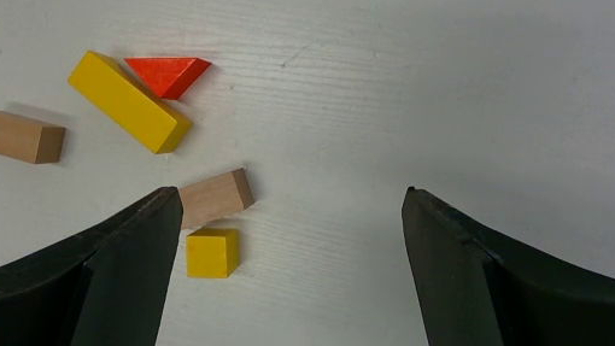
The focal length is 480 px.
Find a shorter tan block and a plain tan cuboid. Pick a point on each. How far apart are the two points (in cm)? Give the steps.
Shorter tan block: pixel (215, 198), depth ≈ 27.9 cm
Plain tan cuboid: pixel (18, 136), depth ≈ 30.0 cm
Offset in the image plane ≈ 13.4 cm
Depth offset = 30.0 - 27.9 = 2.1 cm
Total distance = √(offset in the image plane² + depth offset²) = √(13.4² + 2.1²) = 13.6 cm
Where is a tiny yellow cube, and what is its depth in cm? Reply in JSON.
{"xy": [211, 252], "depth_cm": 27.9}
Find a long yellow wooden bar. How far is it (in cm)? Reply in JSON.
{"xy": [130, 101], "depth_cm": 28.6}
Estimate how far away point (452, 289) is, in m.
0.10
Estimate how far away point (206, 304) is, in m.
0.30
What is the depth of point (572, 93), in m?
0.27
